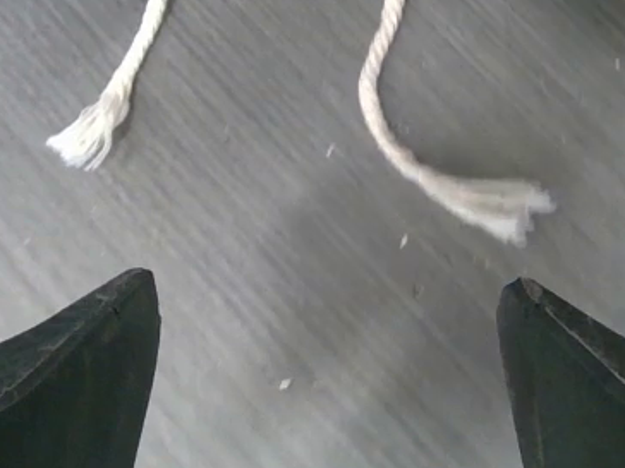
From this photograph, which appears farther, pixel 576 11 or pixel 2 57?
pixel 2 57

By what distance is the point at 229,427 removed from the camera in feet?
0.751

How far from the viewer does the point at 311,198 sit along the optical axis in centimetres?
22.3

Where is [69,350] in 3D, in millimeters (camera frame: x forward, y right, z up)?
(105, -33, -16)

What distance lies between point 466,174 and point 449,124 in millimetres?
15

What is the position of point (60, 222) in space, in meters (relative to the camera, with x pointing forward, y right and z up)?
(0.240, -0.080, 0.004)

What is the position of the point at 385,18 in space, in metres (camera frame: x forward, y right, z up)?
(0.217, 0.022, 0.064)

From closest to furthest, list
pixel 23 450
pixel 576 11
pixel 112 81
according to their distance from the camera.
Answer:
pixel 23 450, pixel 576 11, pixel 112 81

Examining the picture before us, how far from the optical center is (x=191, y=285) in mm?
231

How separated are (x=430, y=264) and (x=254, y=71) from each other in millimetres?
79

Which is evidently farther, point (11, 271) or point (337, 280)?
point (11, 271)

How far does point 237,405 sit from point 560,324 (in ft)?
0.447

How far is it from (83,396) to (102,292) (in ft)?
0.091

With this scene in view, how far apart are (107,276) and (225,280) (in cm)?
3.9

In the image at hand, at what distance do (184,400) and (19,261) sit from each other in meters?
0.070

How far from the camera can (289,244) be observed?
8.85 inches

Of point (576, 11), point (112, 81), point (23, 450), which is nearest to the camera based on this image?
point (23, 450)

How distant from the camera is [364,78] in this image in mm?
219

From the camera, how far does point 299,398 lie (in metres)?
0.224

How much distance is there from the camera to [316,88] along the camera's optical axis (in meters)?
0.223

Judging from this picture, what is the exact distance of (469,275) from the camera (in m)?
0.214

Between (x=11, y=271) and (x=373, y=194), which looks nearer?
(x=373, y=194)

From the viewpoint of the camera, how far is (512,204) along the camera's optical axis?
0.692ft
